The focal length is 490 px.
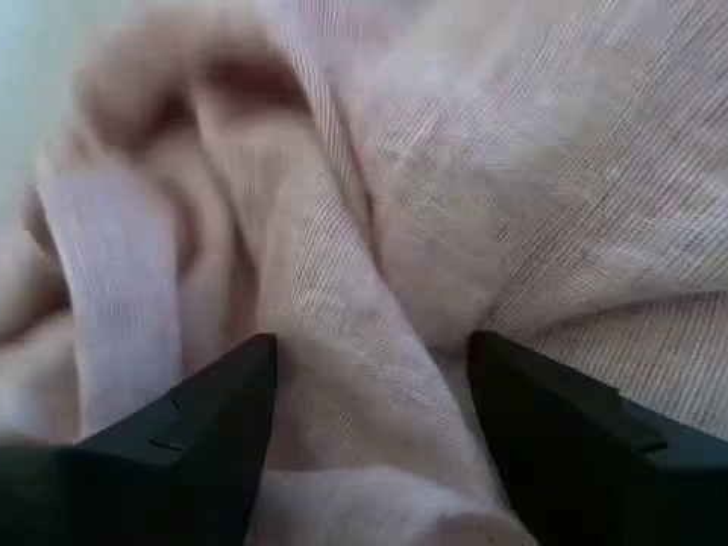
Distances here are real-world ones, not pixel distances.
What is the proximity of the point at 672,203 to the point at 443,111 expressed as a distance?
0.147 feet

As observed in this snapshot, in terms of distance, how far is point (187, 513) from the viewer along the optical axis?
0.058 metres

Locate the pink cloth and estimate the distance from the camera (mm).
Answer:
(346, 304), 99 mm

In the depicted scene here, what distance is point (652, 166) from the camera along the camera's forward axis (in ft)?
0.303

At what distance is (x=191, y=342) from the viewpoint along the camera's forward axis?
11.4 cm

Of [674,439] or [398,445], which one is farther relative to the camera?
[398,445]

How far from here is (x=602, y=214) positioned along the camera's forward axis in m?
0.095

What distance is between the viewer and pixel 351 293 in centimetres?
10.0

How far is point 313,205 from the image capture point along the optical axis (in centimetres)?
10.6

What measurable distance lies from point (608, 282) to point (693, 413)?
2.8cm

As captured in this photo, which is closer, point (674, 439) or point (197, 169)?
point (674, 439)

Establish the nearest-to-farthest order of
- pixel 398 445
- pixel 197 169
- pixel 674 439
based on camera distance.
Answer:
1. pixel 674 439
2. pixel 398 445
3. pixel 197 169

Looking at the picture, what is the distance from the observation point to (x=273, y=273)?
108mm

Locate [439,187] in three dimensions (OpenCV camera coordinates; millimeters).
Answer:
(15, -17, 101)

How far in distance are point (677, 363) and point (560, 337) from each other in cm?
2.0

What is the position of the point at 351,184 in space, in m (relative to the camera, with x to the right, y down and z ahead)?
(-0.003, -0.019, 0.108)

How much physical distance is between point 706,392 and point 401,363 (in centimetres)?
5.5

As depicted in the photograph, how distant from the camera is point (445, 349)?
0.112 metres
